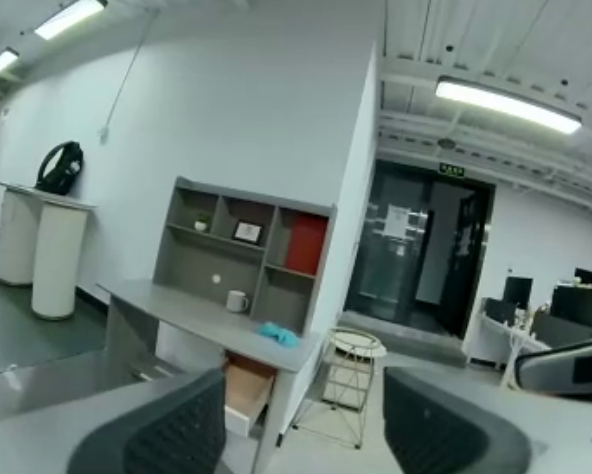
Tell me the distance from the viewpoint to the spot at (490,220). 329 centimeters
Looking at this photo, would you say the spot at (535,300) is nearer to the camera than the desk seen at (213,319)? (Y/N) N
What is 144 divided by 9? 144 divided by 9 is 16.
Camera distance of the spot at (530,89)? 164 centimeters
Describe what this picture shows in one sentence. A wrist or gripper camera with two dark jaws looks into an office-like room, where a grey desk with shelves holds a mug, a small plant, a framed item and a blue cloth-like item, with an open drawer below.
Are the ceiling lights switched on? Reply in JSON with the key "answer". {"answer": "yes"}
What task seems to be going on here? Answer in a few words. Tidying a desk
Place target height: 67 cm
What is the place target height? 67 cm
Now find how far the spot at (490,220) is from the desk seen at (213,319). 395 centimeters
